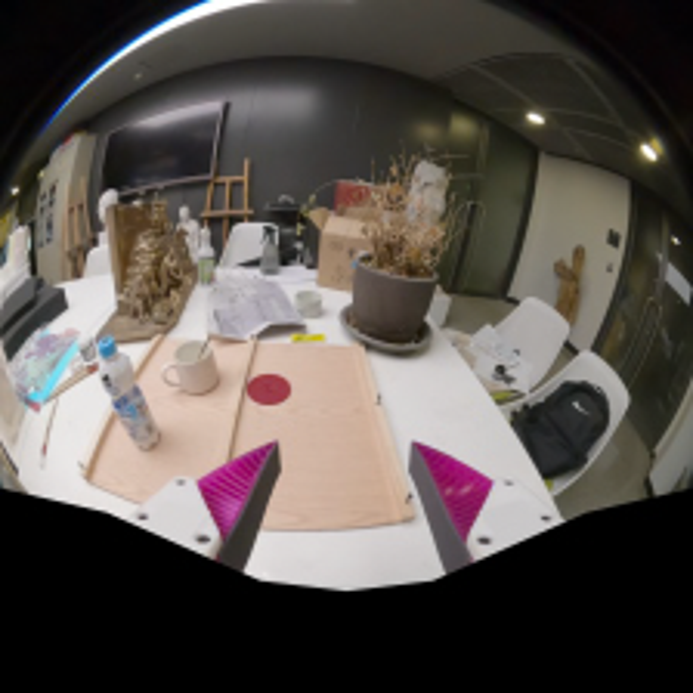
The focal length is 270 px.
Operator: What depth would a depth sensor at the camera report for the plastic bottle at x=128, y=394? (in cm) Roughly is fine. Format: JSON
Robot: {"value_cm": 29}
Operator: Can the camera see the small cup right now? Format: JSON
Robot: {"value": true}
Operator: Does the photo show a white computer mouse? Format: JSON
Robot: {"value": false}
Operator: Where in the image do you see a dark red round coaster, and how far from the camera (in cm)? Format: JSON
Robot: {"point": [270, 391], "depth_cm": 53}
